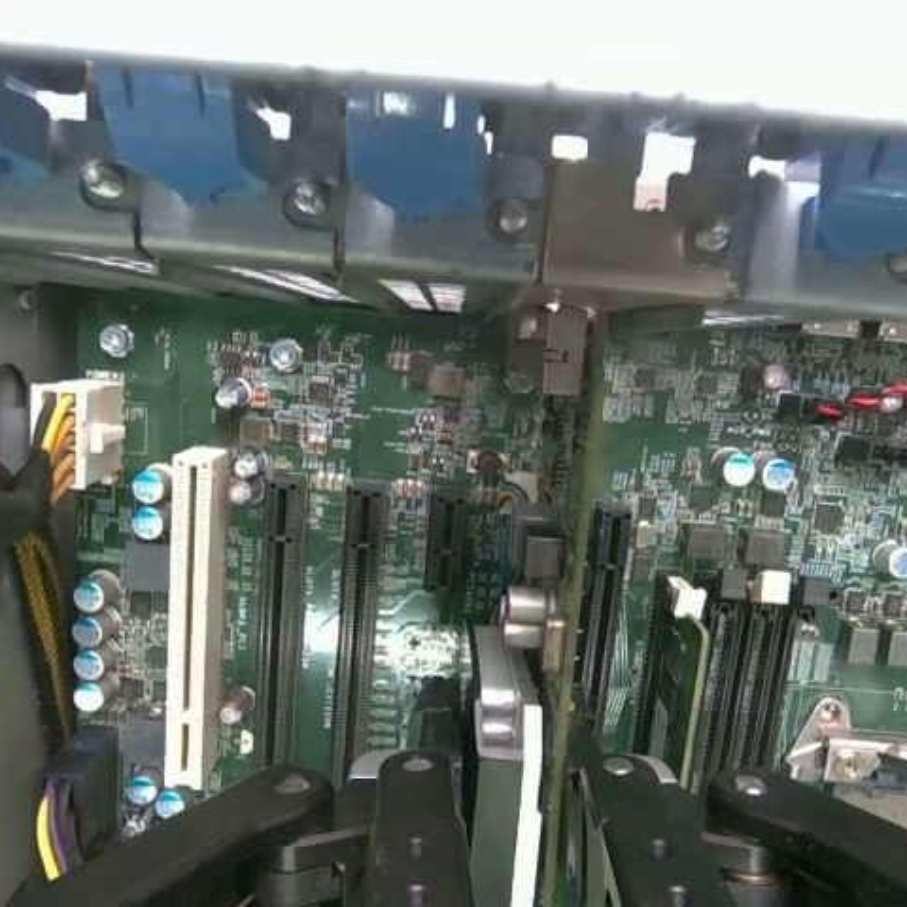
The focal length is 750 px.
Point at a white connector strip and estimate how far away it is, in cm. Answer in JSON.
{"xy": [199, 467], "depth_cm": 17.4}
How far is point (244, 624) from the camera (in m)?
0.195
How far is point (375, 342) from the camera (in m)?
0.185
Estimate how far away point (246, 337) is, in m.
0.184
